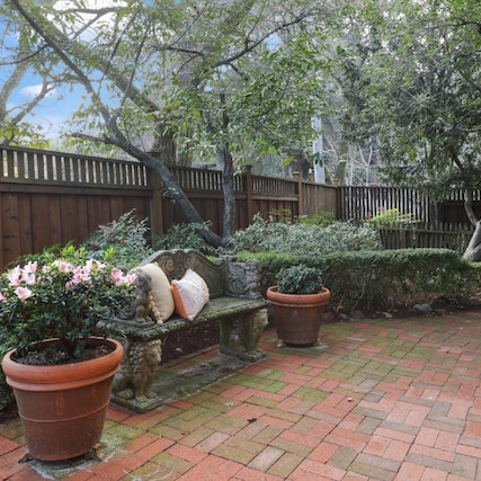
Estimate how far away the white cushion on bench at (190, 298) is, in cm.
318.4
